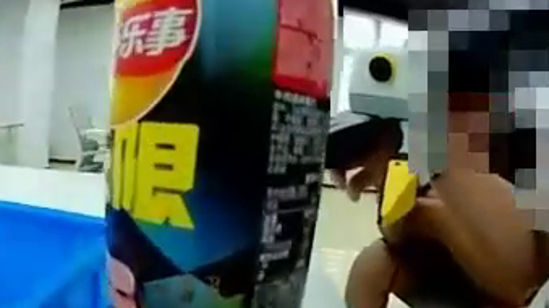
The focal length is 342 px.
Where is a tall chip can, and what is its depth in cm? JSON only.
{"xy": [211, 179], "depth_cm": 7.0}
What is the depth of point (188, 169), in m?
0.07
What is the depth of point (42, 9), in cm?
330.5
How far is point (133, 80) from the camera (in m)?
0.07
